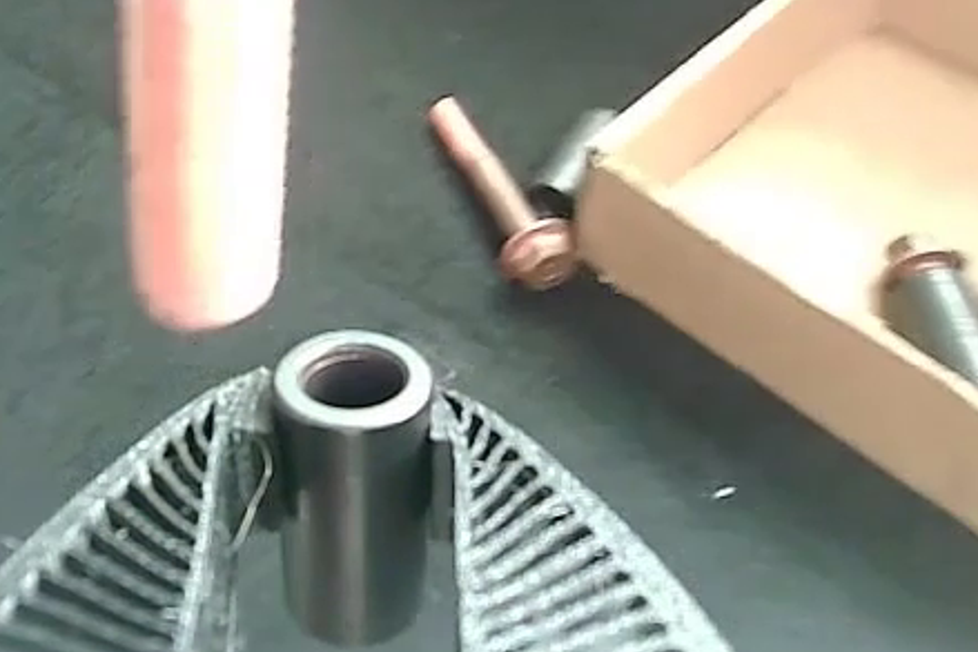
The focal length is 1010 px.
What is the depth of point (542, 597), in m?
0.093
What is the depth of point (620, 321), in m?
0.283
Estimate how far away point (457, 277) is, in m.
0.292
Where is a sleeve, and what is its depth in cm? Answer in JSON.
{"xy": [348, 508], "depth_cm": 12.1}
